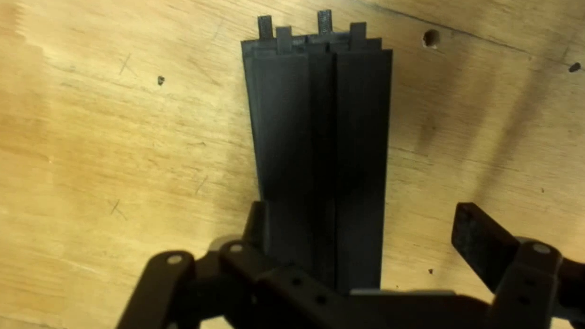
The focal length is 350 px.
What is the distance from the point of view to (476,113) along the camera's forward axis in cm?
21.9

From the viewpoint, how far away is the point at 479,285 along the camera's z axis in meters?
0.26

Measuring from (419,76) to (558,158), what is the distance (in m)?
0.11

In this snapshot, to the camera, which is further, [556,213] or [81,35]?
[556,213]

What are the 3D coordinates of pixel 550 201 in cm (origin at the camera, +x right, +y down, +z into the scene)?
(17.9, 2.6, 23.8)

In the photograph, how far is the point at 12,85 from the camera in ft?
0.73

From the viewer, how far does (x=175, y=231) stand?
25.4 centimetres

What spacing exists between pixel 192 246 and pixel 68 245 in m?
0.09

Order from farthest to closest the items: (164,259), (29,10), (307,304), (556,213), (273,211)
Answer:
(556,213), (29,10), (273,211), (164,259), (307,304)

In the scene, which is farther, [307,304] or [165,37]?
[165,37]

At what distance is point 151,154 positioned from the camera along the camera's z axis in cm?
23.5

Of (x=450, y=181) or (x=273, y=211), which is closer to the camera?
(x=273, y=211)

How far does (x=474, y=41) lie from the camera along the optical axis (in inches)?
8.06

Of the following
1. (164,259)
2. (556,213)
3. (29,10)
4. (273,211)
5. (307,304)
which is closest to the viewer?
(307,304)

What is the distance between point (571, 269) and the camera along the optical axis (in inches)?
4.37

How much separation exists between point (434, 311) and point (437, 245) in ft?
0.59

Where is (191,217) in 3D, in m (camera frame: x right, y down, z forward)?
(-0.073, 0.038, 0.250)

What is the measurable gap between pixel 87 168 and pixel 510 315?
0.25 m

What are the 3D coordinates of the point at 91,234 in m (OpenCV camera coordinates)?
(-0.148, 0.052, 0.257)

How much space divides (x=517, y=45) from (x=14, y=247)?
372 millimetres

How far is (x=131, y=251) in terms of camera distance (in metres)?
0.26

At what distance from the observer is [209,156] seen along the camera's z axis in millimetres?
234

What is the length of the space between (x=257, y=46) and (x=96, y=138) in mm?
125
